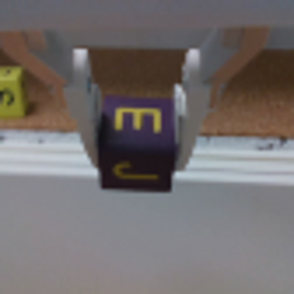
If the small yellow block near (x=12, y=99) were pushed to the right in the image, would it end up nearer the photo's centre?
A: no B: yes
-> B: yes
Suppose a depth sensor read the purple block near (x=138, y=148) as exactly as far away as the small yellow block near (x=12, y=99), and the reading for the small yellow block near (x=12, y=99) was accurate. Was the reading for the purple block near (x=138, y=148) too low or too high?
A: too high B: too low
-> A: too high
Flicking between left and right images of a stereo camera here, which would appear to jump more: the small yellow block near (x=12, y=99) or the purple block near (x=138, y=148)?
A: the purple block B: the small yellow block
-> A: the purple block
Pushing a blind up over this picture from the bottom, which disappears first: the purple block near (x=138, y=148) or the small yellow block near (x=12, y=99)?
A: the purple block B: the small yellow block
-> A: the purple block
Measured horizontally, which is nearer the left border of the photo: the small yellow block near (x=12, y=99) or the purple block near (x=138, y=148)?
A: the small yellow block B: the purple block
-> A: the small yellow block
